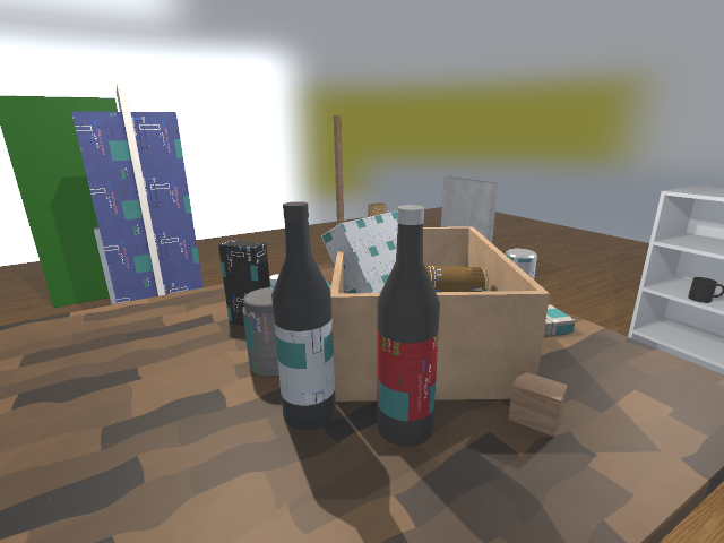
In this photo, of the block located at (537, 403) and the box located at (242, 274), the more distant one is the box.
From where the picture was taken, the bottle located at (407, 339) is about 467mm away.
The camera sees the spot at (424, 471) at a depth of 480mm.
